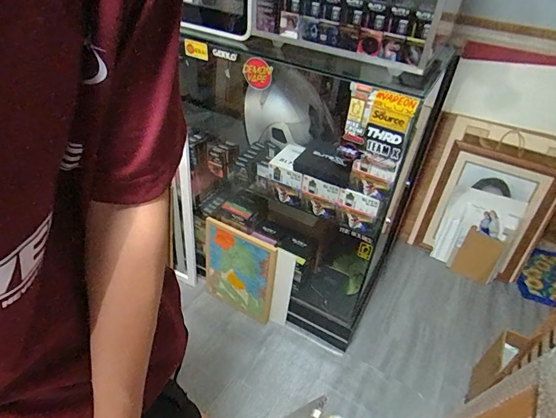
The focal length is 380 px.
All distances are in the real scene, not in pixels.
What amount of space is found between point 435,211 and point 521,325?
56.5cm

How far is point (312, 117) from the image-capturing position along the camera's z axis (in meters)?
1.205

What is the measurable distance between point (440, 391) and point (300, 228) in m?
0.708

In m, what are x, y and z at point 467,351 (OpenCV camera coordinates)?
(0.706, 0.532, 1.402)

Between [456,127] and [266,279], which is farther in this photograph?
[456,127]

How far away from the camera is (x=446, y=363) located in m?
1.336

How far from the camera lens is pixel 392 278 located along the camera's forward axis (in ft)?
5.661

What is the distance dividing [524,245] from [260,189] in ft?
3.902

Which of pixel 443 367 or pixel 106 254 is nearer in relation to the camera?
pixel 106 254

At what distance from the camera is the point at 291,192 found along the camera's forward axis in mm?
1057

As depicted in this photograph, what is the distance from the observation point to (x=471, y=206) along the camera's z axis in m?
1.576

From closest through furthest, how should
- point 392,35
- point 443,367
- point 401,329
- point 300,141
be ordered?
point 392,35 → point 300,141 → point 443,367 → point 401,329

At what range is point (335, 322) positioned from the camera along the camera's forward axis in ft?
4.169

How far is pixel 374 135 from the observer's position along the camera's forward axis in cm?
84.1

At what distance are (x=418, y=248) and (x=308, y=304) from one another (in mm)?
742

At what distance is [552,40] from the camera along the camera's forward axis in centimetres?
140.9

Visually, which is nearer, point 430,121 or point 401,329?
point 430,121

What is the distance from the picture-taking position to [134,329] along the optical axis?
0.352 meters

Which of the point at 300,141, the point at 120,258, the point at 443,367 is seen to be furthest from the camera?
the point at 443,367

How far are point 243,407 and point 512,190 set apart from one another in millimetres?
1312

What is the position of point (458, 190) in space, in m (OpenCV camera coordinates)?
(0.772, -0.078, 1.607)

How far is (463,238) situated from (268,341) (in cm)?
96.3

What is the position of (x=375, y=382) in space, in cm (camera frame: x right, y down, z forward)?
(33.0, 58.8, 127.3)
